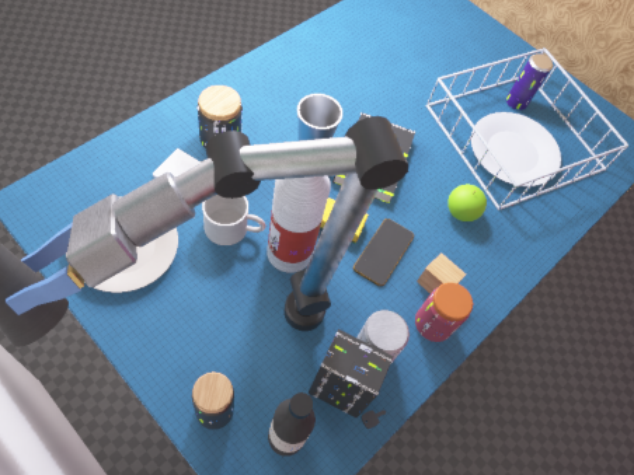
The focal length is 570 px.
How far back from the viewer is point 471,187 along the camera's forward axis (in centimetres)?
115.7

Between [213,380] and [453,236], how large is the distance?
0.58 metres

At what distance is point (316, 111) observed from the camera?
3.920 feet

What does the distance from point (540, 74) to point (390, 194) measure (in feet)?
1.45

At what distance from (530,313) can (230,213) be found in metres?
1.45

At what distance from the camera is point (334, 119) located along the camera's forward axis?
118.2cm

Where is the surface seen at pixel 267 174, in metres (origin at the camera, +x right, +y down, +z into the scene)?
(-0.059, -0.074, 0.673)

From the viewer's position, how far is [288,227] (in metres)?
0.94

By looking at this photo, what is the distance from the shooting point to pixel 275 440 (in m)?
0.86

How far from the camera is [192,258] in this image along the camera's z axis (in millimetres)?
1074

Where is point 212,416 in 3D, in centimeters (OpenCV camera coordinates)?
(-15.3, 26.3, 84.2)

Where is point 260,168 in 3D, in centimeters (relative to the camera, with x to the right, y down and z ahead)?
(-6.7, -8.1, 67.0)

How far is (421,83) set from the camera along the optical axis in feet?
4.50

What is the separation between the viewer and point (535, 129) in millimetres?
1328

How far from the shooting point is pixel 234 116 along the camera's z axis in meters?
1.12

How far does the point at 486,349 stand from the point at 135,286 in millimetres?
1434

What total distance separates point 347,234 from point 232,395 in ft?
0.98

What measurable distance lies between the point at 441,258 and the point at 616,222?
1687 millimetres
